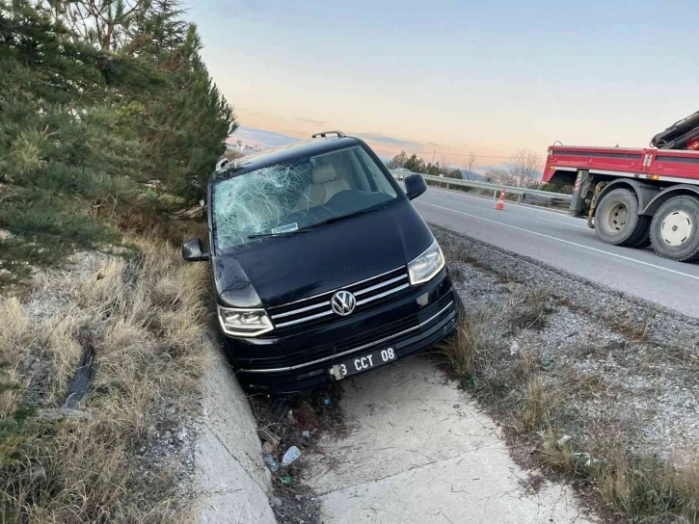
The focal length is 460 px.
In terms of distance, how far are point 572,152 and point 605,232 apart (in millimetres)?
2095

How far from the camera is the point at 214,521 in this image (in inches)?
92.0

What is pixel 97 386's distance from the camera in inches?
114

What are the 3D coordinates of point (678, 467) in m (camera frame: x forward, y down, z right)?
(2.64, 1.18, 1.89)

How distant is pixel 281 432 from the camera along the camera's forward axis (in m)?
3.90

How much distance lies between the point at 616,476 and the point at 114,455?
279 cm

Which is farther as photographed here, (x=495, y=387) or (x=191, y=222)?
(x=191, y=222)

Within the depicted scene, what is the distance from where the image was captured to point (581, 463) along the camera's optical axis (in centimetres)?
290

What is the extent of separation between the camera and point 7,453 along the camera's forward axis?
4.98ft

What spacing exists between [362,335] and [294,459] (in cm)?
114

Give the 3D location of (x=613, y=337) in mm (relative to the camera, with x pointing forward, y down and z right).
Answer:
(4256, 702, 2449)

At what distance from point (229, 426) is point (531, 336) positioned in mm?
2914

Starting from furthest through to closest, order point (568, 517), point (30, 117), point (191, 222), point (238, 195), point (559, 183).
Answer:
1. point (559, 183)
2. point (191, 222)
3. point (238, 195)
4. point (568, 517)
5. point (30, 117)

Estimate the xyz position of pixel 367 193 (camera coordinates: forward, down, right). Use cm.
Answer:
(452, -68, 18)

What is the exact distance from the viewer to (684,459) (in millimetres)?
2703

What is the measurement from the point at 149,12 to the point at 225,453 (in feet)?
19.7

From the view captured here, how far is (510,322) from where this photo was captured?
15.5 feet

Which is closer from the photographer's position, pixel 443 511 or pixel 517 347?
pixel 443 511

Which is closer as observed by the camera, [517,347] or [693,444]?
[693,444]

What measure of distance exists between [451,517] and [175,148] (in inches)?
210

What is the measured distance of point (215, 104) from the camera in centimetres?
766

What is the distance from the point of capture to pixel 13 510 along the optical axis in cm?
187

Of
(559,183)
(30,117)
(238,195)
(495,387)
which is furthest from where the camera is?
(559,183)
